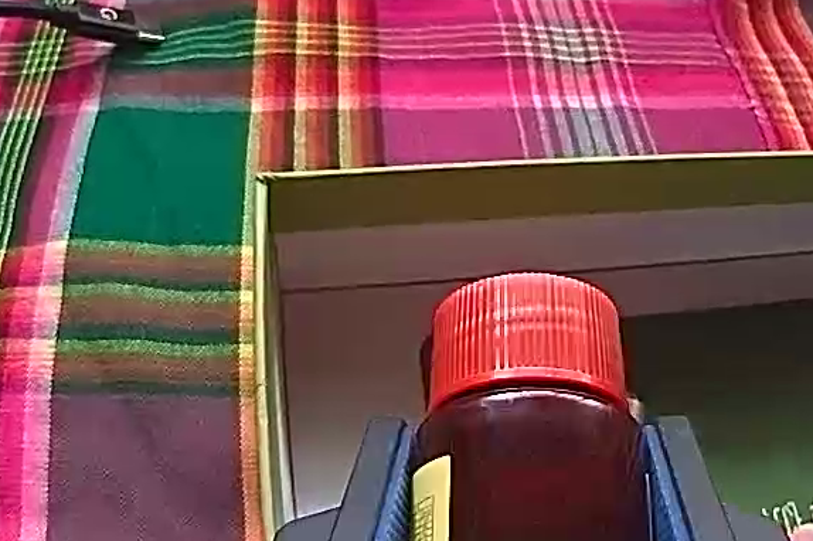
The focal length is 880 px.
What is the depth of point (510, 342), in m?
0.11
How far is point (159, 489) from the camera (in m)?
0.14
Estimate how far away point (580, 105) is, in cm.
21.1
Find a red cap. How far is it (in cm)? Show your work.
Position in the image: (510, 327)
Edge pixels: (430, 342), (619, 337)
Apparent span = √((619 - 430)² + (342 - 337)²) = 189 px
Actual span ≈ 2.6 cm
Depth = focal length · actual span / apparent span = 880 · 2.6 / 189 = 12.1 cm
